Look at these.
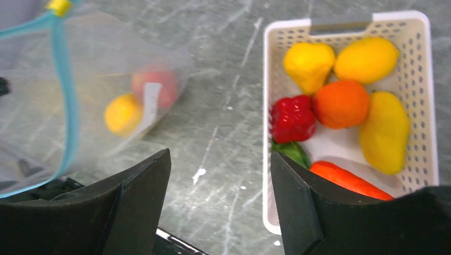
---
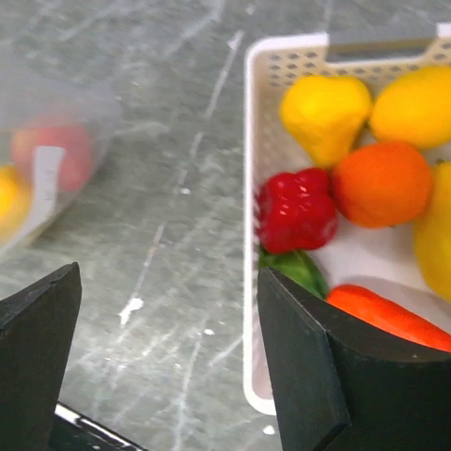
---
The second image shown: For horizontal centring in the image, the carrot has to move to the left.
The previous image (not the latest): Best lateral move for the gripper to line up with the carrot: right.
